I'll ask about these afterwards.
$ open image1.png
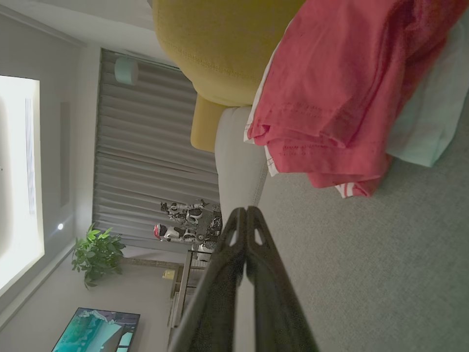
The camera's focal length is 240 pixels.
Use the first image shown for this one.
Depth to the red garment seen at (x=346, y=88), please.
Depth: 5.5 inches.

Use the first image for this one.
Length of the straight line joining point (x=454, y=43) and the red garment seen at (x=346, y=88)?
I get 2.5 inches.

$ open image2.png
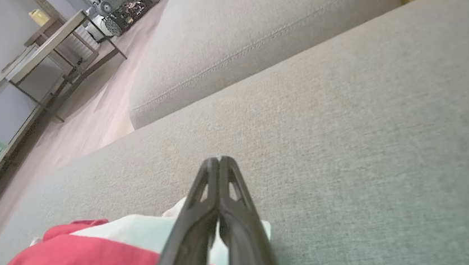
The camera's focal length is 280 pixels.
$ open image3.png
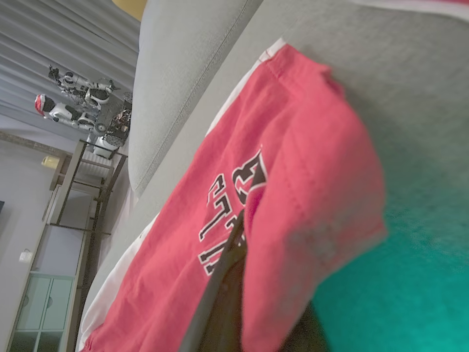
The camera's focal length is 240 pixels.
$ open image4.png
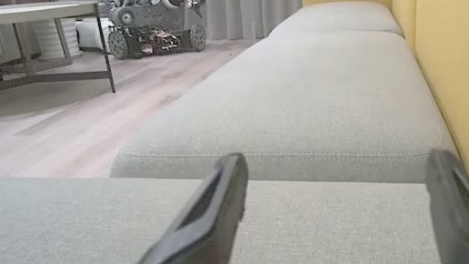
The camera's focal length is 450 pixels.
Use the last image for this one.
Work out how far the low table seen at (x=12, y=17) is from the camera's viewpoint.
That's 85.3 inches.

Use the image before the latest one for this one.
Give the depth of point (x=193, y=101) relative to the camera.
The depth is 18.7 inches.

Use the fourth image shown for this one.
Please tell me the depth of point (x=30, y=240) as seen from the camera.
Depth: 17.1 inches.

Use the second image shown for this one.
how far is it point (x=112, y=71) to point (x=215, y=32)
Around 80.6 inches, point to point.

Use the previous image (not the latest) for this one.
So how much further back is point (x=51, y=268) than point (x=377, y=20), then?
74.6 inches farther.

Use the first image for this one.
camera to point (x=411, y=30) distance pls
Its depth is about 4.7 inches.

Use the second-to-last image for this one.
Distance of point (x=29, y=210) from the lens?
I'd estimate 100.6 inches.

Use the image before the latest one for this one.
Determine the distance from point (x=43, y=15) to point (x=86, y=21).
Around 17.1 inches.

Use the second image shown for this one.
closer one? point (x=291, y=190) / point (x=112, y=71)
The closer one is point (x=291, y=190).

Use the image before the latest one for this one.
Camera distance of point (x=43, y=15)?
113.4 inches from the camera.

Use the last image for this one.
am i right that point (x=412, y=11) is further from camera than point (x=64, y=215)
Yep

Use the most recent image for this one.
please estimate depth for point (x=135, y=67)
The camera is 123.0 inches from point (x=135, y=67).

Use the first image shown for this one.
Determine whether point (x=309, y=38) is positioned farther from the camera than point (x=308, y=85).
Yep

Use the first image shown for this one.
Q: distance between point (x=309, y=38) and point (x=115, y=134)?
160.6 inches or so.

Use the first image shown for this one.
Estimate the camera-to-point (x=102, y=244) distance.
Roughly 132.2 inches from the viewpoint.

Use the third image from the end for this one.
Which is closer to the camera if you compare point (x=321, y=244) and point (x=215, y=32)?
Should be point (x=321, y=244).

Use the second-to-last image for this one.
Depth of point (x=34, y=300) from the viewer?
Roughly 70.6 inches from the viewpoint.

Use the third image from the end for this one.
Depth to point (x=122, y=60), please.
Its depth is about 90.2 inches.

